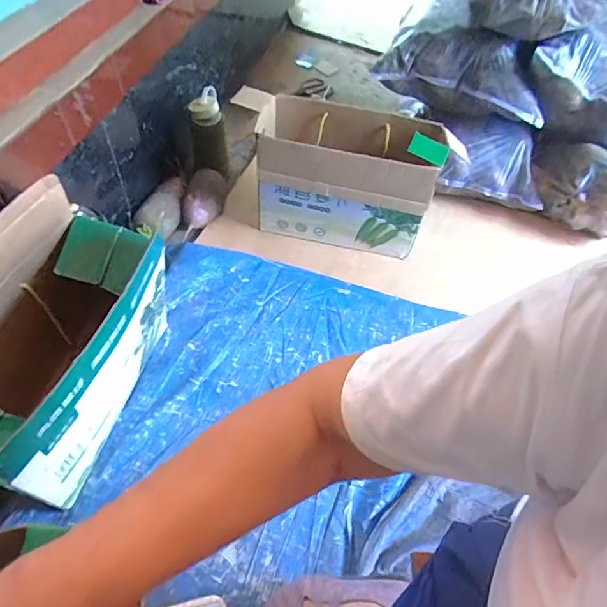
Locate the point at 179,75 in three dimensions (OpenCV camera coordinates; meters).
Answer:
(-0.248, -0.456, 0.916)

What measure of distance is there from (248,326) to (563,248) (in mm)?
797

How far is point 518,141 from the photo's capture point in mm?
1039

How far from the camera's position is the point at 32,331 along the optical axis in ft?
2.14

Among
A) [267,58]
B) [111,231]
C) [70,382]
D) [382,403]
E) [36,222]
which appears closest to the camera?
[382,403]

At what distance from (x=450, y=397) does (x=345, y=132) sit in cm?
82.9

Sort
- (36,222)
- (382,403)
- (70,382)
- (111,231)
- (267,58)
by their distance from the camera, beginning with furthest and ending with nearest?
(267,58) → (111,231) → (36,222) → (70,382) → (382,403)

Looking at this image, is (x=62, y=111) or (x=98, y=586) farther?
(x=62, y=111)

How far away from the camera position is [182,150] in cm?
101.0

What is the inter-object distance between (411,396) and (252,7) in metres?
1.08

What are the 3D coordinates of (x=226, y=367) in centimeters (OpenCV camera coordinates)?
(-14.2, 11.7, 83.8)

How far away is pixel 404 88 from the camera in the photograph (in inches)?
38.17

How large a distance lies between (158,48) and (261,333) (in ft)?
1.80

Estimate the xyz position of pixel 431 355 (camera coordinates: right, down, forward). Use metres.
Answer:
(0.068, 0.028, 0.245)

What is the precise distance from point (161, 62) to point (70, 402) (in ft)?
2.16

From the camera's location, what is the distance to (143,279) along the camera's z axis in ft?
1.92

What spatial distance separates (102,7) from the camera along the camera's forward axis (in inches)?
27.61

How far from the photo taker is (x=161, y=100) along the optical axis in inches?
35.82

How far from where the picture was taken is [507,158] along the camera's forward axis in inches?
42.31

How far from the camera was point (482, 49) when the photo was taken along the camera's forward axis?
858mm

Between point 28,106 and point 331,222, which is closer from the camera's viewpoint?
point 28,106

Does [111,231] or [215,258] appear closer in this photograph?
[111,231]

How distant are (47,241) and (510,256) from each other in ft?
3.48
